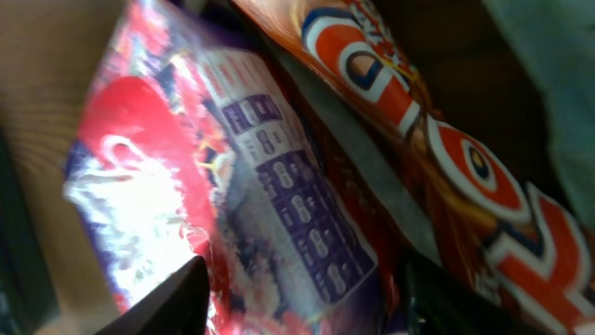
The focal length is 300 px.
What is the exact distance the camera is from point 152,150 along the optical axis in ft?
0.304

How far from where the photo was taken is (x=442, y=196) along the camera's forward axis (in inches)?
2.58

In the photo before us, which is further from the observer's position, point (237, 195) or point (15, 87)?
point (15, 87)

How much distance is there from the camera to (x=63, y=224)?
1.049ft

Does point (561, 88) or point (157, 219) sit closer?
point (561, 88)

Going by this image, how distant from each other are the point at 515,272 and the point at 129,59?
0.113 meters

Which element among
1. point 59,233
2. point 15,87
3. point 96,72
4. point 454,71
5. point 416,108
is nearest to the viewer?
point 416,108

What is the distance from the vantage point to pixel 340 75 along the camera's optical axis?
2.72 inches

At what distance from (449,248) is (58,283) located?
19.09 inches

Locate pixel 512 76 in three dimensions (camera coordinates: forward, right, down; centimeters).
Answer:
(8.1, 5.9, -2.4)

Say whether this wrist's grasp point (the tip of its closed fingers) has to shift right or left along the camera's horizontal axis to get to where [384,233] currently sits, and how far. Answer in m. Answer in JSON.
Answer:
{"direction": "right", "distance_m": 0.027}

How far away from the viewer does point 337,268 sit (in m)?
0.075

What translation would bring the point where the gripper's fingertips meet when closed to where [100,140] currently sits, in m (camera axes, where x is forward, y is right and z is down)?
(0.009, -0.067, -0.044)

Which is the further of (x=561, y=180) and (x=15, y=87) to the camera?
(x=15, y=87)

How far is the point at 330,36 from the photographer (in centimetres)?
6.8

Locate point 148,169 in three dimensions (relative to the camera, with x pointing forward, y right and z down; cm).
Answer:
(9.6, -4.7, 0.1)

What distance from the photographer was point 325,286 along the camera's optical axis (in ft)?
0.235

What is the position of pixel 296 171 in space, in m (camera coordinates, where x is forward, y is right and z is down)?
(0.079, 0.000, 0.001)

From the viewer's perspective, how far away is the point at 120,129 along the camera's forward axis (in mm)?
98

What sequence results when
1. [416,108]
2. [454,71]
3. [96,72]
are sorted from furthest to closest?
[96,72] → [454,71] → [416,108]

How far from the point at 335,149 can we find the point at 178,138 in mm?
46

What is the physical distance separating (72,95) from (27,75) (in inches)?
3.55

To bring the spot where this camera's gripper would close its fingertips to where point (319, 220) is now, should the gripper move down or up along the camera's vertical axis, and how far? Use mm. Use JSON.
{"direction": "up", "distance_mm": 21}

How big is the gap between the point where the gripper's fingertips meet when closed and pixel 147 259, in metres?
0.050

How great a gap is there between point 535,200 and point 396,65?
0.142ft

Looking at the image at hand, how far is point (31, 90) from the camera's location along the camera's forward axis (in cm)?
28.2

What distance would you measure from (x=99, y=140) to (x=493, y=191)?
11.7 centimetres
